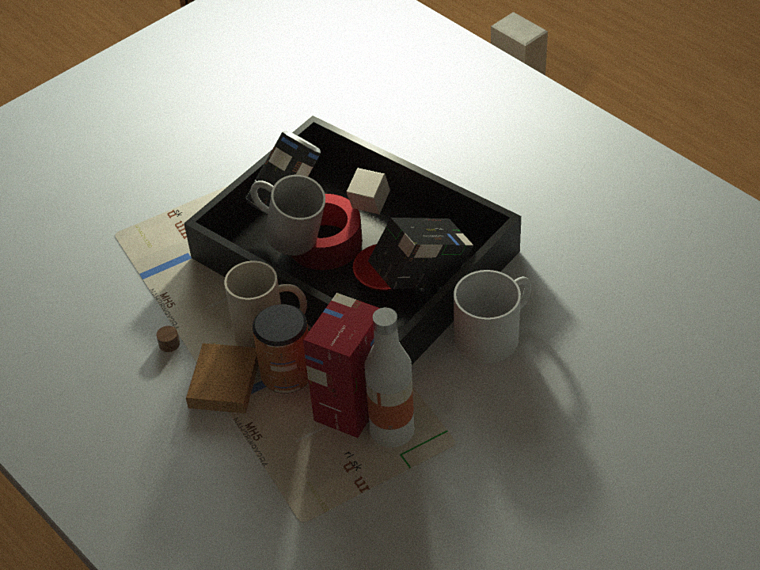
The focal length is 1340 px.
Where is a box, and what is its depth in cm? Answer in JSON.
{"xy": [223, 378], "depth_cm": 185.7}
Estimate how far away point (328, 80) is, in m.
2.33
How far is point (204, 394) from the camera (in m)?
1.84
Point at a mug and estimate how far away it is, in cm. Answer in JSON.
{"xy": [488, 302], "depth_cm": 192.4}
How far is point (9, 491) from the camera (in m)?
2.78
